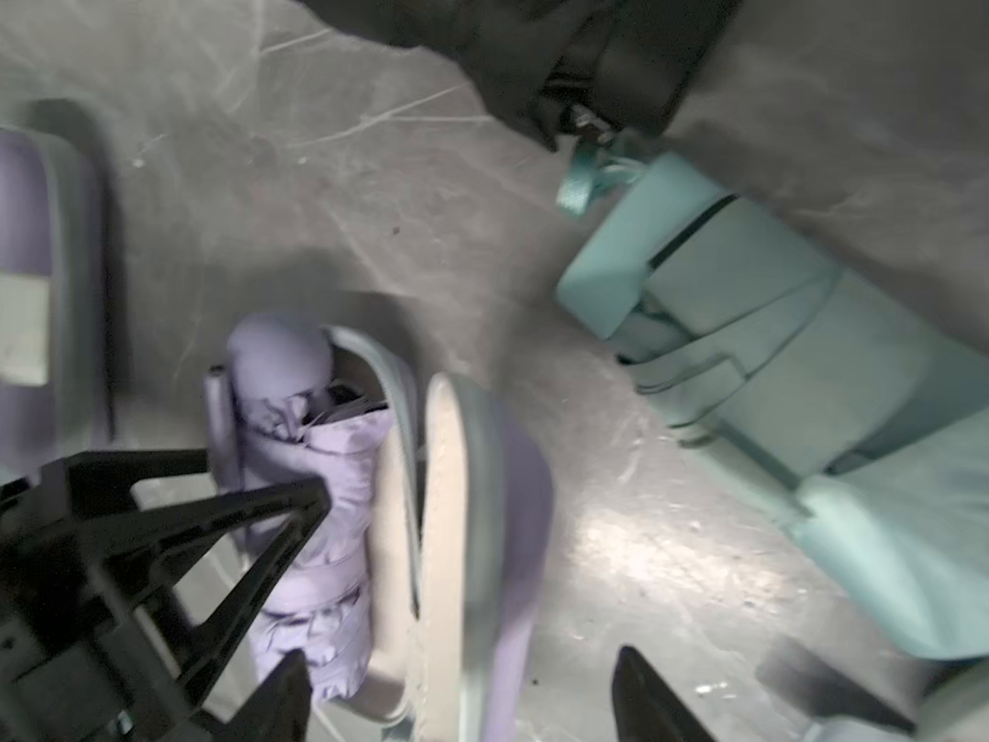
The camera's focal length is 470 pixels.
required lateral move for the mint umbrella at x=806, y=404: right
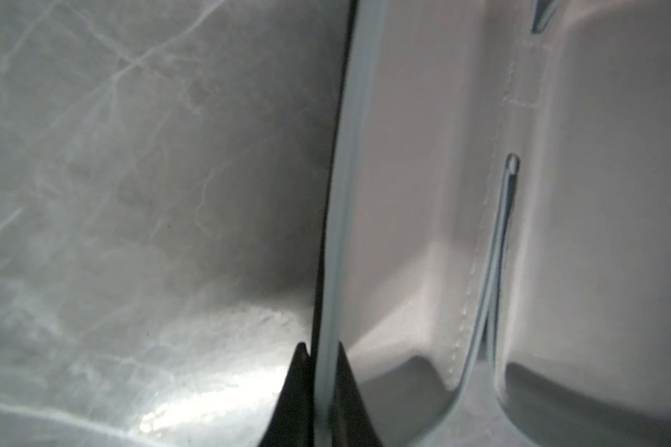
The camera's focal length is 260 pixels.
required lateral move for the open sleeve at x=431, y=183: right
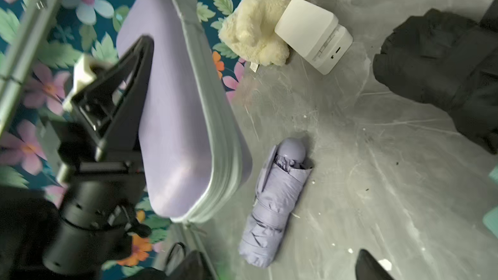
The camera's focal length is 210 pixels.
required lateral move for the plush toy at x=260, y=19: left
